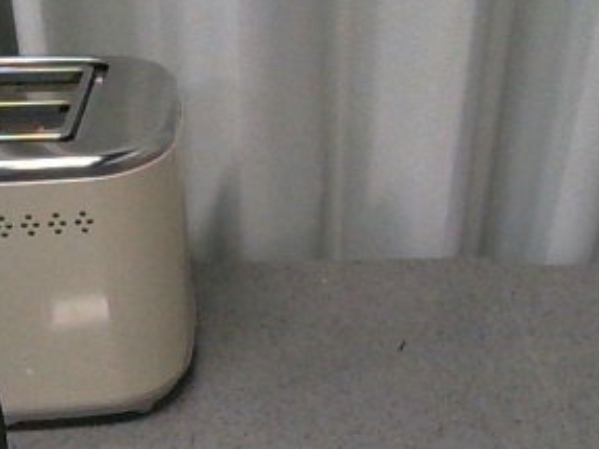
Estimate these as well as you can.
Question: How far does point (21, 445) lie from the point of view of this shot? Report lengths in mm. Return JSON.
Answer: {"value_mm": 474}

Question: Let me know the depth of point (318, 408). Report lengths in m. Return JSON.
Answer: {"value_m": 0.505}

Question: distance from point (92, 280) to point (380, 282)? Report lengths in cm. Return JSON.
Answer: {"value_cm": 26.1}

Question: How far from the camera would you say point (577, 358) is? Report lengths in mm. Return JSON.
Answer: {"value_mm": 553}

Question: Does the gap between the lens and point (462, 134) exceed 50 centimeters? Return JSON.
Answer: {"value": true}

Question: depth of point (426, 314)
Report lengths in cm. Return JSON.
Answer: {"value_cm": 59.4}

